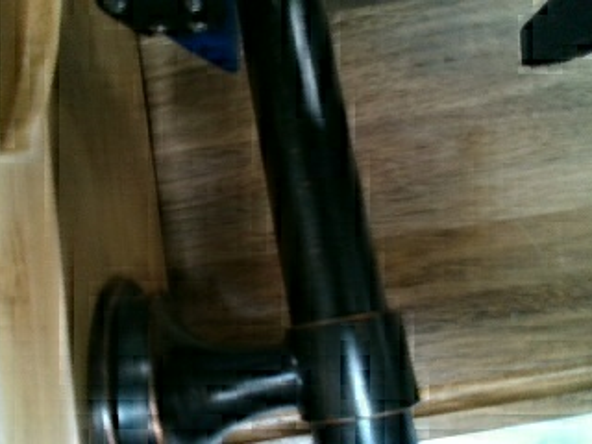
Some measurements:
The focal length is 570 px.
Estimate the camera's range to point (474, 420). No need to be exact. Around 18 cm
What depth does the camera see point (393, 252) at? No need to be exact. Around 19 cm
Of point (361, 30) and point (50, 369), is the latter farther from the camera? No
